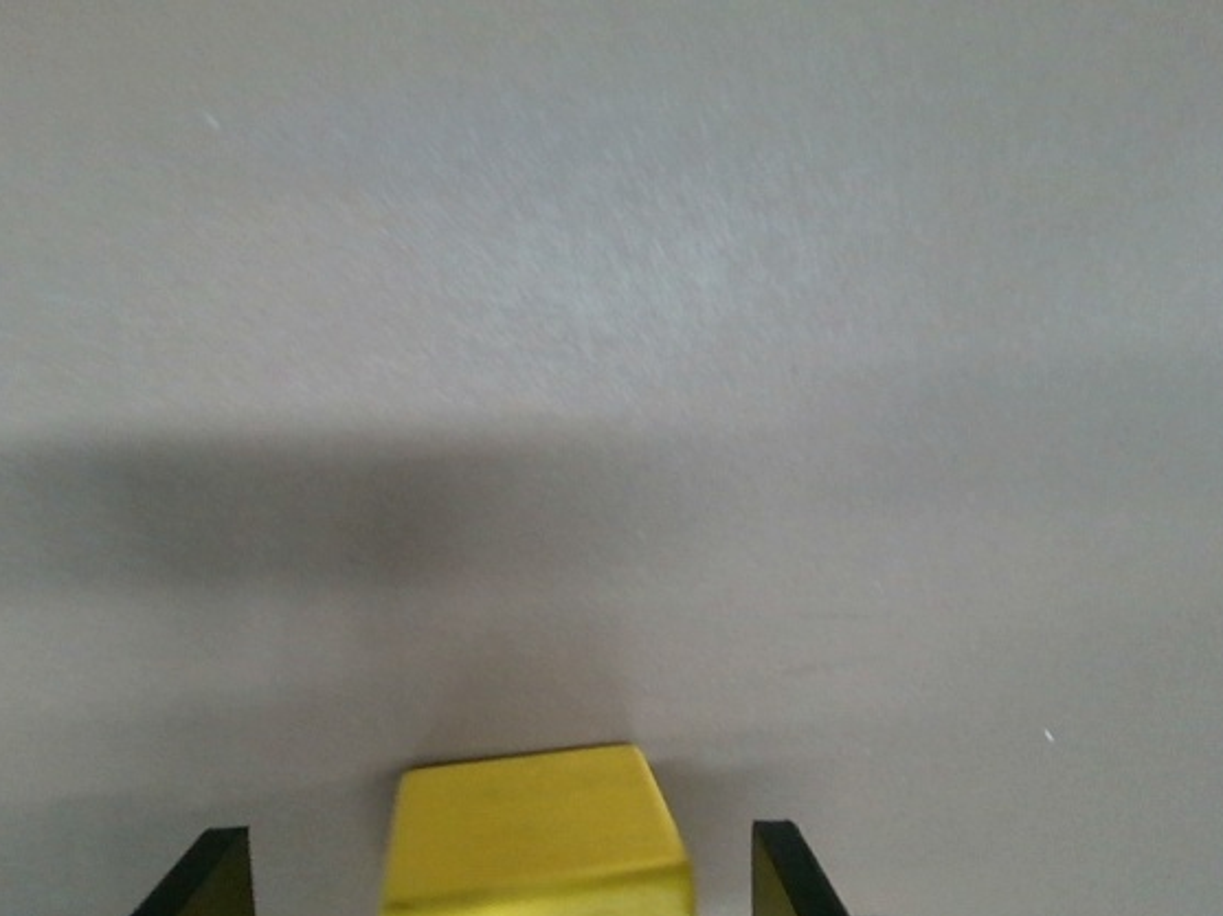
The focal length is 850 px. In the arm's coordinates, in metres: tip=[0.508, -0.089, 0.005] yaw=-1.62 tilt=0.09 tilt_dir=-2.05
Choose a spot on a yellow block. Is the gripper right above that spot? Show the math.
Yellow block: at (536, 897)
Where the gripper would land: (502, 840)
Error right in the picture ≈ 0.004 m
Error up in the picture ≈ 0.009 m (measured parallel to the ground, though from here the point appears below the landing spot)
Picture right, in the arm's axes = (cos(yaw), sin(yaw)) = (cos(-1.62), sin(-1.62)) = (-0.049, -0.999)
Picture up, in the arm's axes = (-sin(yaw), cos(yaw)) = (0.999, -0.049)
Move = error right · picture right + error up · picture up = 0.004 · (-0.049, -0.999) + 0.009 · (0.999, -0.049) = (0.009, -0.004) m
Goal = tip + move = (0.508, -0.089) + (0.009, -0.004) = (0.517, -0.093) m
Distance to move = √(0.009² + (-0.004)²) = 0.010 m
Lined up (within 0.02 m)? 0.010 < 0.02, so yes
